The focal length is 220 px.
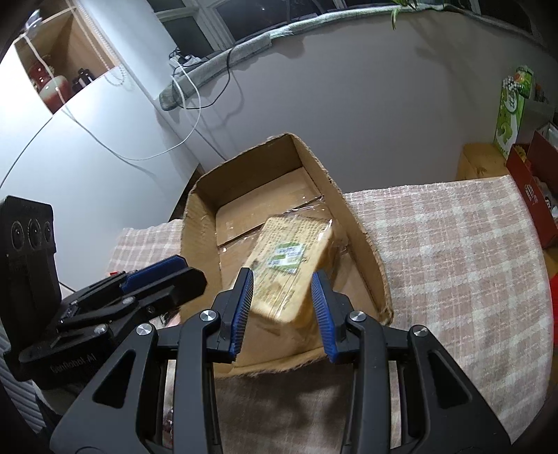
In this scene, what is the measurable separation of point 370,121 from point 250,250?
50.2cm

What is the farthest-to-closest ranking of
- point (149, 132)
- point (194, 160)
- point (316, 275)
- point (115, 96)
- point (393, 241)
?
point (194, 160) > point (149, 132) > point (115, 96) > point (393, 241) > point (316, 275)

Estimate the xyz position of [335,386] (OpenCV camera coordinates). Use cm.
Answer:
(4.7, 14.2, 14.0)

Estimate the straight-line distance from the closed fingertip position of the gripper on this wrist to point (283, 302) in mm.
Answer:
47

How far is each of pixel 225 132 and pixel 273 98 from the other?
0.206m

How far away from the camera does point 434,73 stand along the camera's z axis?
34.4cm

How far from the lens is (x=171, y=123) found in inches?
24.93

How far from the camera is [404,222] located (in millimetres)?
201

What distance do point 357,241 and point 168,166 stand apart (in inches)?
26.81

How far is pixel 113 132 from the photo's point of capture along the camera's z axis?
0.441 metres

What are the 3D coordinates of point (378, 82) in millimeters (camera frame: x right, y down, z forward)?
(250, -351, 423)

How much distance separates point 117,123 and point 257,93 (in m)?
0.428

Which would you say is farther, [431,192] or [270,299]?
[431,192]

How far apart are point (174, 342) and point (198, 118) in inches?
27.82

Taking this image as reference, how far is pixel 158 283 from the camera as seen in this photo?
10.1 cm

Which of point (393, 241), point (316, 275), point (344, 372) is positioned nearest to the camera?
point (316, 275)

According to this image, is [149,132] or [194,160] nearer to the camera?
[149,132]

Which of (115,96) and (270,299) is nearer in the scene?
(270,299)

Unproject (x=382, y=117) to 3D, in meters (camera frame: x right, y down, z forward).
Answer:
(0.283, -0.288, 0.502)

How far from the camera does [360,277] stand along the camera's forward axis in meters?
0.184

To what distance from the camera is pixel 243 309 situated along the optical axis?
8.7 centimetres

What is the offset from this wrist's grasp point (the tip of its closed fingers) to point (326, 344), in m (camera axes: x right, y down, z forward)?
(0.017, 0.011, -0.058)

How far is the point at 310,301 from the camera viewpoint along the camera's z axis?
0.545 ft

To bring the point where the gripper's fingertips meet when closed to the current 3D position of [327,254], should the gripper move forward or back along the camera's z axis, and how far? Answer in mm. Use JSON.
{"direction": "forward", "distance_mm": 56}

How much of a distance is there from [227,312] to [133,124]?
0.693 m

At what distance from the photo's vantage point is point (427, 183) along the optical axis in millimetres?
641

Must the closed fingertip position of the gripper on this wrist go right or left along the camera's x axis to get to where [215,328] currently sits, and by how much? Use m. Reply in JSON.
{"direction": "left", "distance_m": 0.026}
